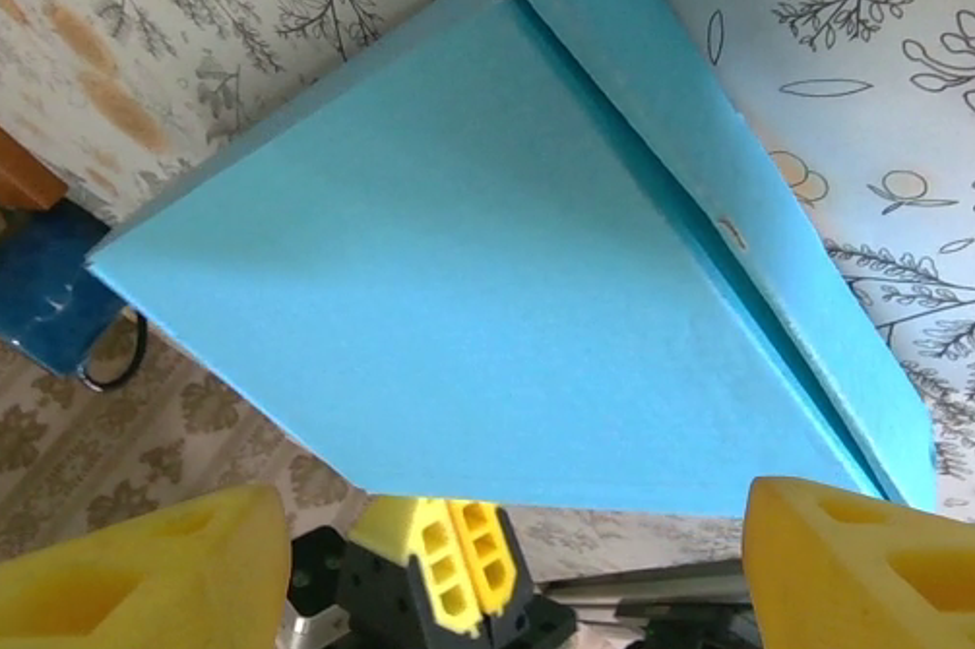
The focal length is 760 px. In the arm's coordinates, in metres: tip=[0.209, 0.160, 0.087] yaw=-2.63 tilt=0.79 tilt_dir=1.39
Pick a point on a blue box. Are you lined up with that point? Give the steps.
Blue box: at (508, 266)
Going straight down, the gripper lands at: (703, 200)
Error right in the image ≈ -0.027 m
Error up in the image ≈ -0.026 m
Image right, in the arm's axes = (cos(yaw), sin(yaw)) = (cos(-2.63), sin(-2.63)) = (-0.872, -0.490)
Image up, in the arm's axes = (-sin(yaw), cos(yaw)) = (0.490, -0.872)
Move = error right * image right + error up * image up = -0.027 * (-0.872, -0.490) + (-0.026) * (0.490, -0.872) = (0.011, 0.036) m
Goal = tip + move = (0.209, 0.160) + (0.011, 0.036) = (0.220, 0.196) m
Distance to move = sqrt(0.011^2 + 0.036^2) = 0.038 m
Lined up (within 0.02 m)? 0.038 >= 0.02, so no
